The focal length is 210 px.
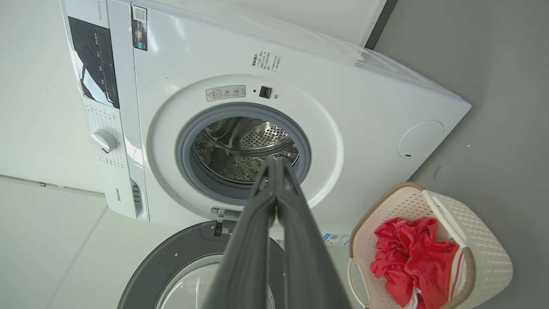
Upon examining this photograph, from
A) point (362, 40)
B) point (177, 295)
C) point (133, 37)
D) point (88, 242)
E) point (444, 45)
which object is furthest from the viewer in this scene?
point (88, 242)

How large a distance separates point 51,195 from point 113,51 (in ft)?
5.03

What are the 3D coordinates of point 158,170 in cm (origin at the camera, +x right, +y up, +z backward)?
(-29.4, -4.4, -55.1)

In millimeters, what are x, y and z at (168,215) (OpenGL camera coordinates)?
(-318, -192, -653)

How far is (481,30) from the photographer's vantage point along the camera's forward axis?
49.1 cm

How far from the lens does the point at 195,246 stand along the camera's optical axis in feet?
1.91

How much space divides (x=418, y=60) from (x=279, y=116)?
54.7 centimetres

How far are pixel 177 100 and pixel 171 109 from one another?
0.03 m

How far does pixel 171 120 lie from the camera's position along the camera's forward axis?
461mm

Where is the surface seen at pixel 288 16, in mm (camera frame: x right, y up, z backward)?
(69, 547, -846)

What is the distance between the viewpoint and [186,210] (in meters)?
0.64

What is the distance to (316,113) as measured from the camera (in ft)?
1.53

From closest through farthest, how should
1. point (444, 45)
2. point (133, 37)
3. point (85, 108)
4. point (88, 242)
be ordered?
point (133, 37) → point (85, 108) → point (444, 45) → point (88, 242)

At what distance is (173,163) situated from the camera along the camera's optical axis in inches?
21.26

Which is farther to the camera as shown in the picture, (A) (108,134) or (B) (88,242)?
(B) (88,242)

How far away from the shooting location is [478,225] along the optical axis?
383 millimetres

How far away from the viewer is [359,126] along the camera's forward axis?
472 mm

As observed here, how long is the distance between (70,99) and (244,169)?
0.91 metres

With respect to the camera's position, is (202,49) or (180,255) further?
(180,255)

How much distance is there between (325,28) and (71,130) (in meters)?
1.36

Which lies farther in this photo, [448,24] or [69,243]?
[69,243]

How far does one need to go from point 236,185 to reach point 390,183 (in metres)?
0.47

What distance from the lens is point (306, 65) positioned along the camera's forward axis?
386 millimetres
